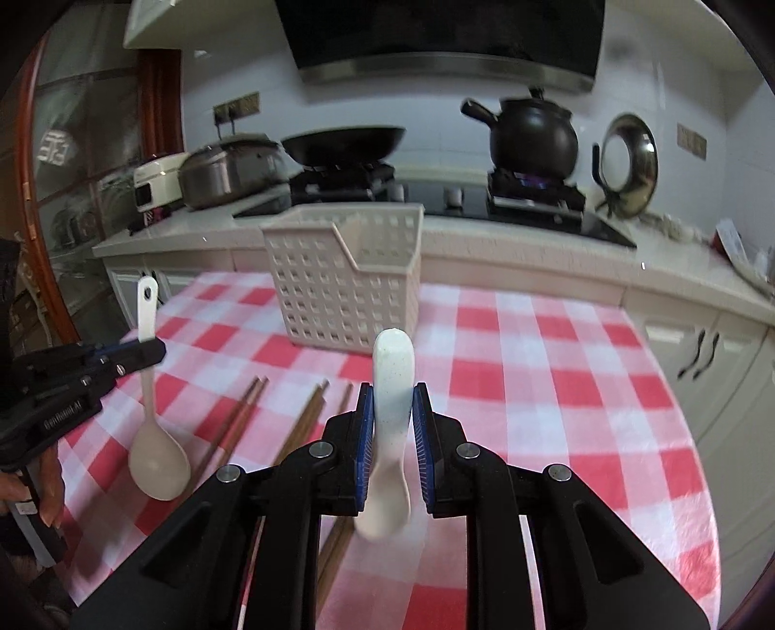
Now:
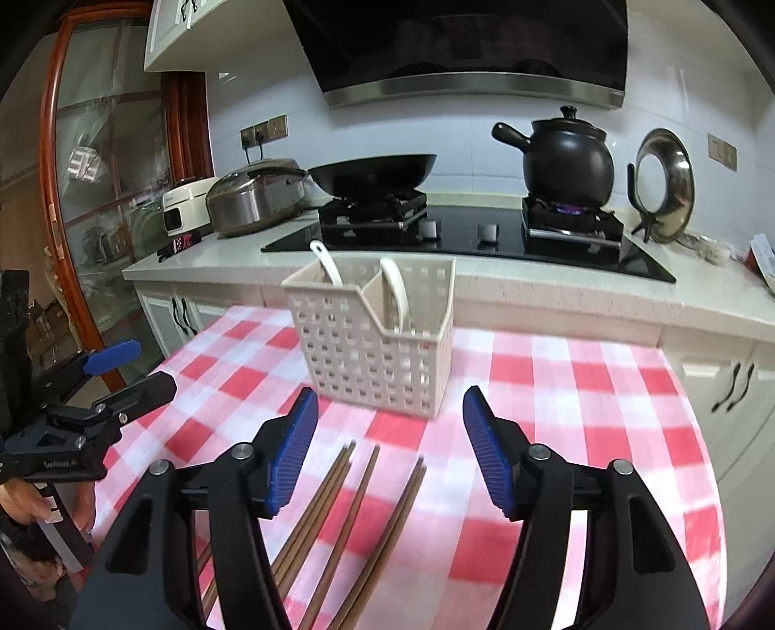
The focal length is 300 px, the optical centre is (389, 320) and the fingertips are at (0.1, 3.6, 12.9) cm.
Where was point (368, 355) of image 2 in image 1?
[341, 293]
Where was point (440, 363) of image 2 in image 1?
[409, 301]
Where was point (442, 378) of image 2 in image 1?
[411, 319]
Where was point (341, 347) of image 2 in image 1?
[314, 288]
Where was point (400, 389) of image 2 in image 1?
[371, 327]
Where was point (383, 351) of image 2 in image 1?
[355, 287]
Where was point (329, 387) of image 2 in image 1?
[301, 333]
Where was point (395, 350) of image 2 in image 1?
[367, 285]
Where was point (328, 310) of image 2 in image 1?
[304, 251]
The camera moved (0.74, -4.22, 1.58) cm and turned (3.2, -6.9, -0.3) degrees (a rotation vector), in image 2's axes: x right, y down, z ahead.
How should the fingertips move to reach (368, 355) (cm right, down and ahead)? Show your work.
Match in image 1: (341, 293)
Lens distortion: small
With the camera's turn undone = (341, 293) rotated by (-3.2, 6.9, 0.3) degrees = (378, 310)
Disparity in y = 310 − 355 = -45 px
Pixels from centre = 310 − 320 = -10 px
Depth = (focal length × move down − pixels from centre × move ahead) ÷ disparity = (300 × (-4.22) − (-10) × 1.58) ÷ (-45) = (-1266 − (-15.8)) ÷ (-45) = -1250.2 ÷ (-45) = 27.8 cm
Right of the camera = (x − centre x) × depth ÷ focal length = (368 − 389) × 27.8 ÷ 300 = -1.9 cm
Down from the camera = (y − centre y) × depth ÷ focal length = (355 − 320) × 27.8 ÷ 300 = 3.2 cm
From the fingertips = (right, down, depth) − fingertips = (-1.9, 3.2, 27.8) − (0.1, 3.6, 12.9) = (-2.0, -0.4, 14.9) cm
Between the fingers? no
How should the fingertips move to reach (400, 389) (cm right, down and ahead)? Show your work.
Match in image 1: (371, 327)
Lens distortion: small
With the camera's turn undone = (371, 327) rotated by (-3.2, 6.9, 0.3) degrees = (407, 344)
Disparity in y = 344 − 389 = -45 px
Pixels from centre = 344 − 320 = 24 px
Depth = (focal length × move down − pixels from centre × move ahead) ÷ disparity = (300 × (-4.22) − 24 × 1.58) ÷ (-45) = (-1266 − 37.92) ÷ (-45) = -1303.92 ÷ (-45) = 29.0 cm
Right of the camera = (x − centre x) × depth ÷ focal length = (400 − 389) × 29.0 ÷ 300 = 1.1 cm
Down from the camera = (y − centre y) × depth ÷ focal length = (389 − 320) × 29.0 ÷ 300 = 6.7 cm
From the fingertips = (right, down, depth) − fingertips = (1.1, 6.7, 29.0) − (0.1, 3.6, 12.9) = (1.0, 3.1, 16.1) cm
Between the fingers? no
